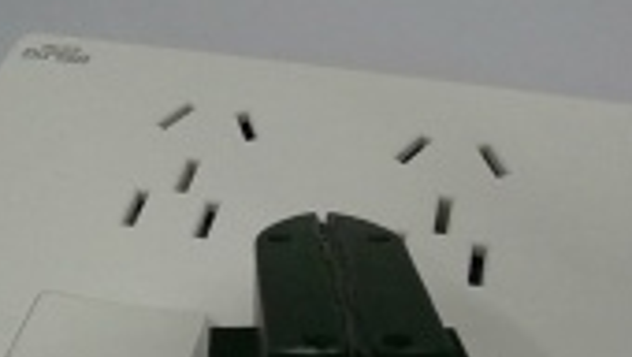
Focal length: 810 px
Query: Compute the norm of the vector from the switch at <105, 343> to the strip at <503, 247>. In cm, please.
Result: The distance is about 6.3 cm.
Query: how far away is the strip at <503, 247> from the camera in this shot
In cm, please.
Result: It's roughly 12.8 cm from the lens.
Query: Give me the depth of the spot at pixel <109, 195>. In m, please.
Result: Roughly 0.137 m from the viewpoint.
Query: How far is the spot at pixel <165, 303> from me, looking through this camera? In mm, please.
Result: Around 121 mm.
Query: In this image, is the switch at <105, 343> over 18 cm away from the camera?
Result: no
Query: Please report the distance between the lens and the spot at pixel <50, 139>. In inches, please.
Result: 5.8 in.
